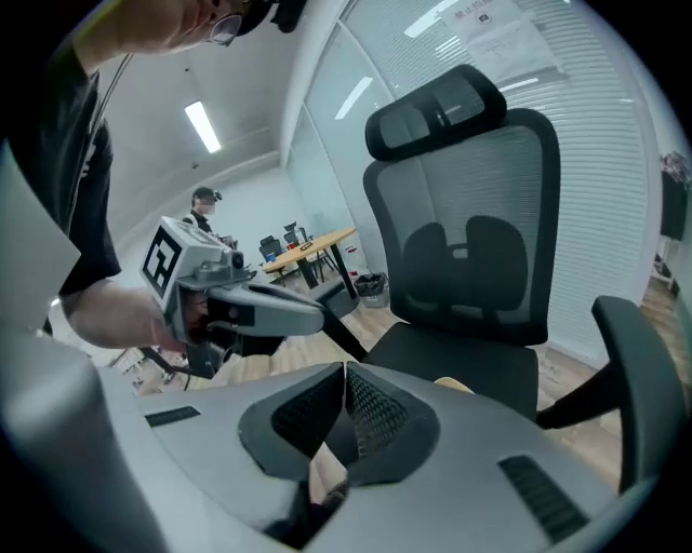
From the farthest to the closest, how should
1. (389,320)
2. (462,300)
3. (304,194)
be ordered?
(304,194)
(389,320)
(462,300)

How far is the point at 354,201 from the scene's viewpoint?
1632 millimetres

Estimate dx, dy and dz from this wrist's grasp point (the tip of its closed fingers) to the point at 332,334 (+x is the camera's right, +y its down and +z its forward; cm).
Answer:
(-3.6, 9.1, 34.6)

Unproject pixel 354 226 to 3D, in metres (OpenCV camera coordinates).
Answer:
(0.082, -0.701, 1.902)

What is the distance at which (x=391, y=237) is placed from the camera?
489 mm

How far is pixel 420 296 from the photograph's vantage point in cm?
49.2

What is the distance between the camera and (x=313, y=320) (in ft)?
0.468

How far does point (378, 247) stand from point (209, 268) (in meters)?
1.671

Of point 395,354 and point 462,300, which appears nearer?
point 462,300

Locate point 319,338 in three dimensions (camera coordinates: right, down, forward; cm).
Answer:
(-26.9, 52.9, 151.6)

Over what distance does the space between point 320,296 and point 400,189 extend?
0.373 meters

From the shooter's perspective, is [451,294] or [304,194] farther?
[304,194]

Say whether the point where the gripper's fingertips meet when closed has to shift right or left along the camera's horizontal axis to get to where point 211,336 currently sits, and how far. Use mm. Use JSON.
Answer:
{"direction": "left", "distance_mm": 131}

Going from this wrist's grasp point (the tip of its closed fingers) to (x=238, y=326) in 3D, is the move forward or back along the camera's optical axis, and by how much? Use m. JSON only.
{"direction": "forward", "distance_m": 0.023}

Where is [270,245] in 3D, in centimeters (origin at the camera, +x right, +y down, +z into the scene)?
(-167.9, -84.3, 332.6)

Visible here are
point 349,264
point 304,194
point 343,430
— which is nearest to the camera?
point 343,430

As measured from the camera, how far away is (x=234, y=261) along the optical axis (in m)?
0.162

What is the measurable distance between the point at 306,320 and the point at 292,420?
8.7 cm

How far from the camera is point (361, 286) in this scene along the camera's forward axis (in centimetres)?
152.2

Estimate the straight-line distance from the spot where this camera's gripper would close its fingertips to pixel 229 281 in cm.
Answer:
13.1

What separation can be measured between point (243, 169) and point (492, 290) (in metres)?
4.280

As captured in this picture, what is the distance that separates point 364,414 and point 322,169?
7.721ft

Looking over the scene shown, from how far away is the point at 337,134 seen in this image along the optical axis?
48.15 inches

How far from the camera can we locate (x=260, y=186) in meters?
3.056

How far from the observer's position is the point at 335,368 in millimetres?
97

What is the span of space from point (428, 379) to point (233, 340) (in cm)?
43.6
